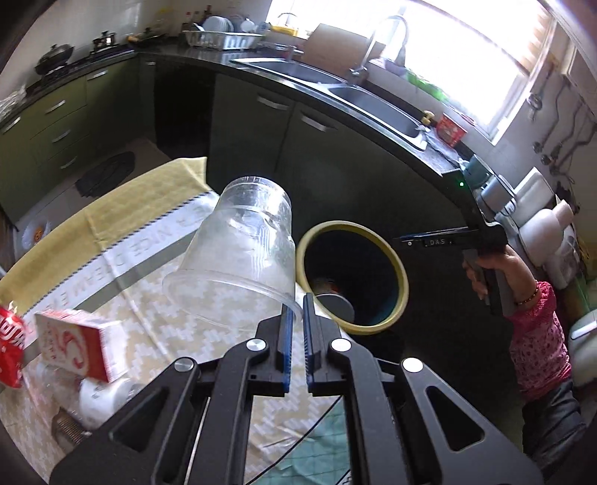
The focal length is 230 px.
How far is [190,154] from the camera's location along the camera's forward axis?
42.59 inches

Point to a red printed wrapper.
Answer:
(11, 343)

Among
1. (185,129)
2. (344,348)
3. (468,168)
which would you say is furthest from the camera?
(185,129)

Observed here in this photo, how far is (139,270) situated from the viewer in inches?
9.49

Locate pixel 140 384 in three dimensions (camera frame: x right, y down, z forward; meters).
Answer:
(-0.166, 0.150, 0.168)

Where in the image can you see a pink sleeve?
[540, 345]

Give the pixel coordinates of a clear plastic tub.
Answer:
[243,254]

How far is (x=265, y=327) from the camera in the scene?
9.3 centimetres

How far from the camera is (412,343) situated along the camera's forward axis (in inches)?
36.98

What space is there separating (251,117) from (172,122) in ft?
2.064

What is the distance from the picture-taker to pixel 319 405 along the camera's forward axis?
0.212 metres

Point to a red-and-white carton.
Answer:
[78, 340]

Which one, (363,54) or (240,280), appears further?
(363,54)

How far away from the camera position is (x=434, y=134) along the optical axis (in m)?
0.674

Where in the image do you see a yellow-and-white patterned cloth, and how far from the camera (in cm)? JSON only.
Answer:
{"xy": [123, 231], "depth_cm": 25.7}

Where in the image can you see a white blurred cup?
(103, 401)

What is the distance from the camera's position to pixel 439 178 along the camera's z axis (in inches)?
19.54

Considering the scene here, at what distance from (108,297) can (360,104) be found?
1048 millimetres

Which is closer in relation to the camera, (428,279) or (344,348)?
(344,348)

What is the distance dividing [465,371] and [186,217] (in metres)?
1.320

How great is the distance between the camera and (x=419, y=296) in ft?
2.537

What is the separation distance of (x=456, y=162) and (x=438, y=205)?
233mm

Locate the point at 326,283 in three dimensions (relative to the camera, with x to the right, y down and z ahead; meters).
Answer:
(0.067, 0.088, 0.507)
